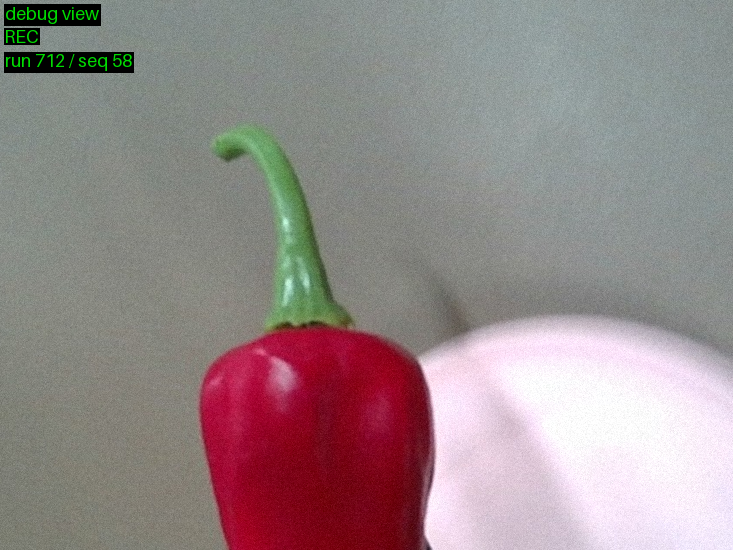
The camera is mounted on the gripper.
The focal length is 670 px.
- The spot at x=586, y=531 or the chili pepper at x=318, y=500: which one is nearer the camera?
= chili pepper at x=318, y=500
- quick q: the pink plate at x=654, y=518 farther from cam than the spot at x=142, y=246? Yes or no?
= no
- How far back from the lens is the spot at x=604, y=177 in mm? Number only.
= 246
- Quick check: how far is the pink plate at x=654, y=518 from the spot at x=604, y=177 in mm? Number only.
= 125
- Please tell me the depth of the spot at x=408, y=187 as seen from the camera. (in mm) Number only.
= 274
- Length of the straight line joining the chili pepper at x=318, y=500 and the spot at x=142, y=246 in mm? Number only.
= 240
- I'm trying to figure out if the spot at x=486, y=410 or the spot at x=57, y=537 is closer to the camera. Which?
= spot at x=486, y=410
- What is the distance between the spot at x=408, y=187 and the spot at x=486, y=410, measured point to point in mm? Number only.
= 94
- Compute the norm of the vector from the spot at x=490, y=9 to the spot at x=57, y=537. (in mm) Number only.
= 324
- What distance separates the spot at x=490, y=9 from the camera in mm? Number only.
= 264
